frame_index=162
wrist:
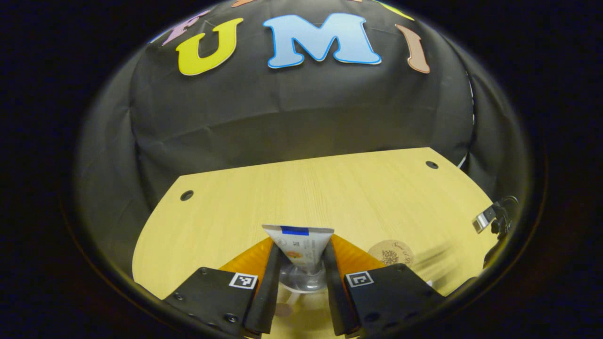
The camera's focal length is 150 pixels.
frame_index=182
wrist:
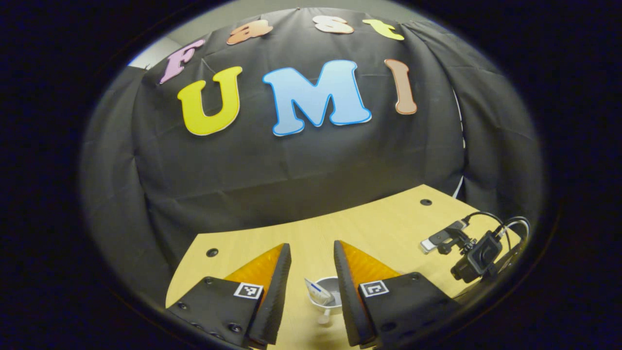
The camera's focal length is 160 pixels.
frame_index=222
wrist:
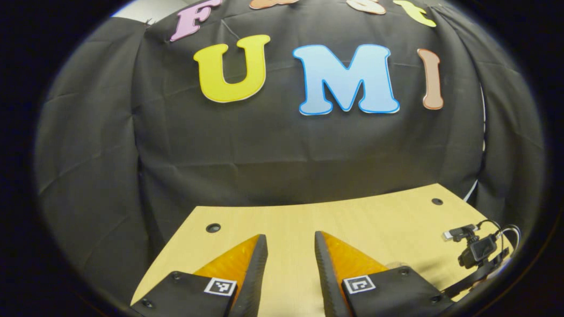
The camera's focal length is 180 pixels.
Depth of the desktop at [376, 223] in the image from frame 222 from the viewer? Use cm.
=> 51.1
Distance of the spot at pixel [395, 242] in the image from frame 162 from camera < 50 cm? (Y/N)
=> Y
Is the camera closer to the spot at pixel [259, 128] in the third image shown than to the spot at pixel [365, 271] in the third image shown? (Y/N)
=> N
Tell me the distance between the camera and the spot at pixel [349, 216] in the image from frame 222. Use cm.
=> 58.3
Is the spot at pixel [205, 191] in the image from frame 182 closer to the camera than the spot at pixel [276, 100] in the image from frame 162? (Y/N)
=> N
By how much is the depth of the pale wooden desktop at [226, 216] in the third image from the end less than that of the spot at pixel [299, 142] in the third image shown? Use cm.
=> 31.4
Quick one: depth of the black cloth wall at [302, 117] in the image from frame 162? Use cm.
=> 49.2
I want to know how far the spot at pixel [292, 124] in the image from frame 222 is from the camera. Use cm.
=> 65.0
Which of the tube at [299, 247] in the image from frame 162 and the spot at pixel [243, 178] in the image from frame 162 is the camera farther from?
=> spot at pixel [243, 178] in the image from frame 162
